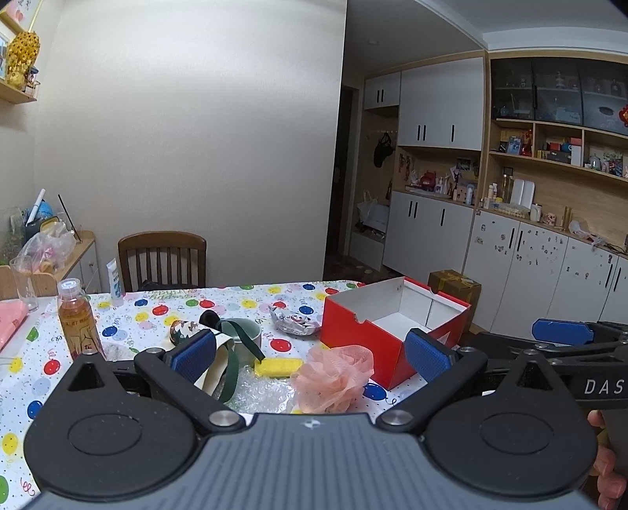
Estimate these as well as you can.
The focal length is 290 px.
- I'm trying to figure out if the red box seen at [387, 334] or point [478, 128] is closer to the camera. Which? Answer in a sentence.
- Between the red box seen at [387, 334] and point [478, 128], the lens is nearest to the red box seen at [387, 334].
- quick q: point [371, 302] farther from cam than point [136, 225]? Return a boolean.
- False
- I'd like the distance from the camera to point [439, 428]. Answer in a sentence.
- Judging by eye, point [439, 428] is 5.1 cm from the camera.
